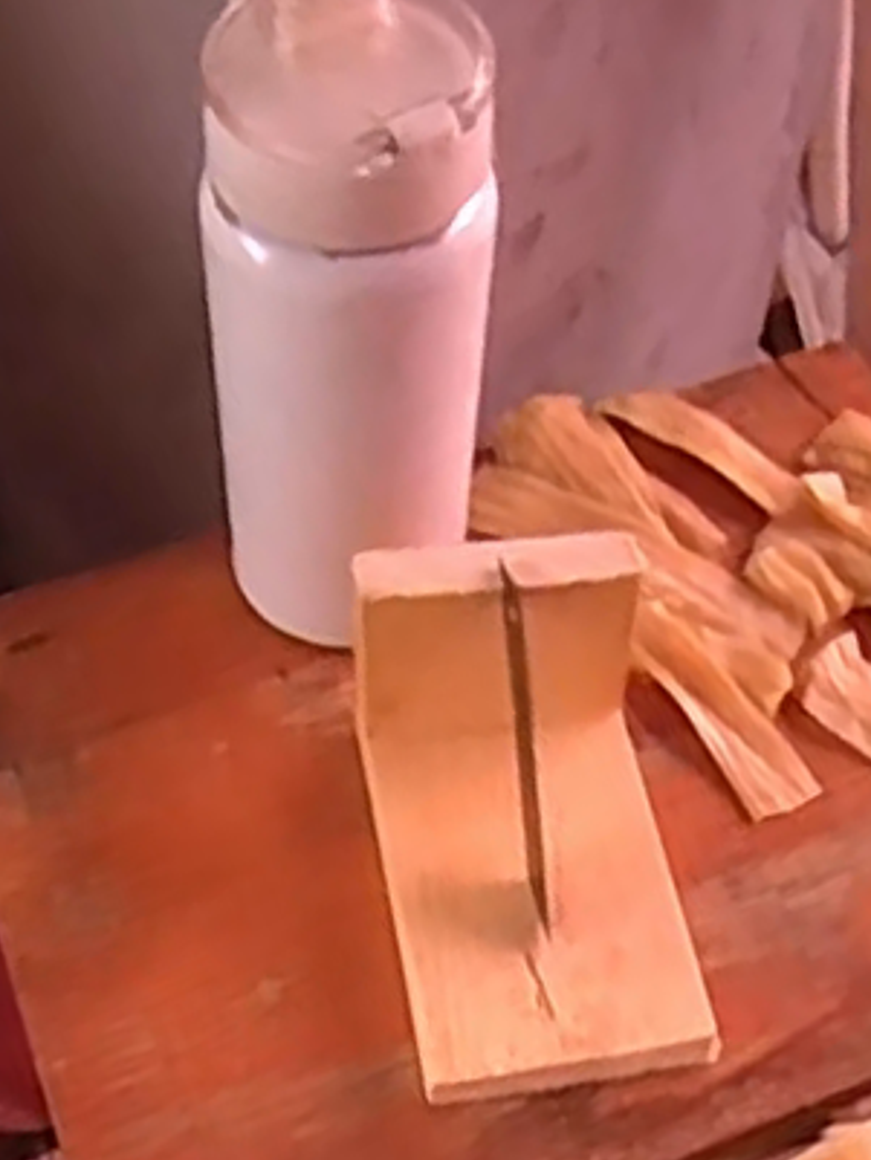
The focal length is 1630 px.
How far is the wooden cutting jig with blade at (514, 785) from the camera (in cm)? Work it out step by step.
Endpoints: (482, 541), (571, 1086)
Actual size ~ 14.2 cm
Size in pixels = sqrt((571 - 482)**2 + (1086 - 541)**2) = 552 px
Depth = focal length * actual size / size in pixels = 1630 * 14.2 / 552 = 41.9 cm
